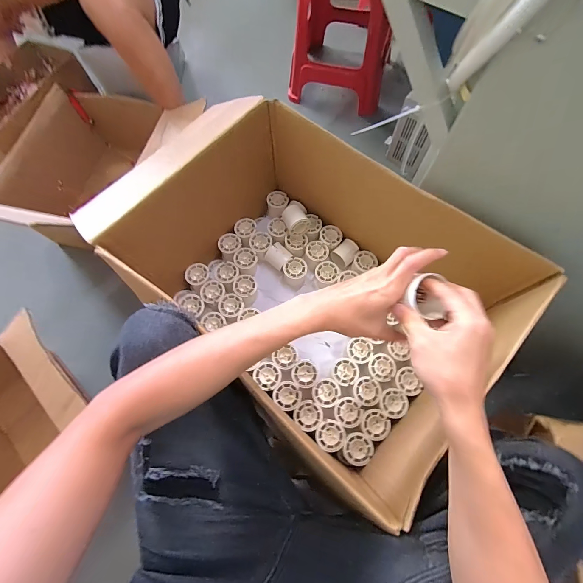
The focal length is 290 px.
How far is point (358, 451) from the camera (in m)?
0.545
